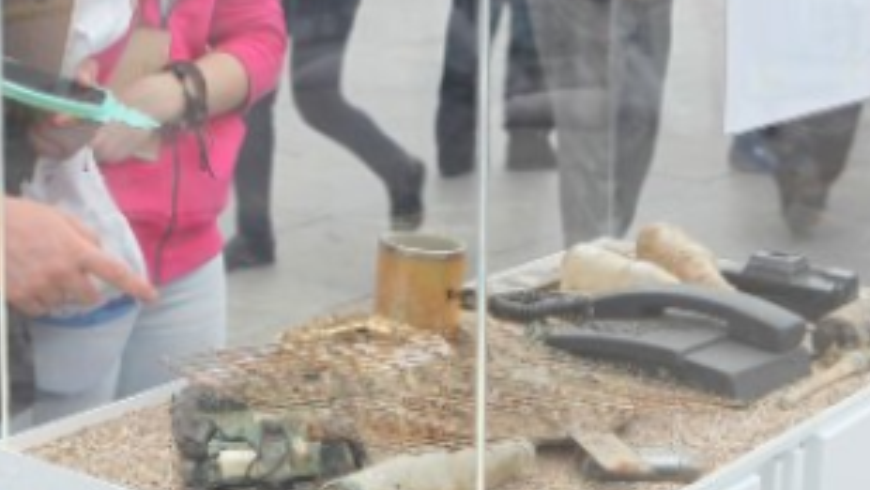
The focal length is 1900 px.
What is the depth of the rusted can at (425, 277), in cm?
190.0
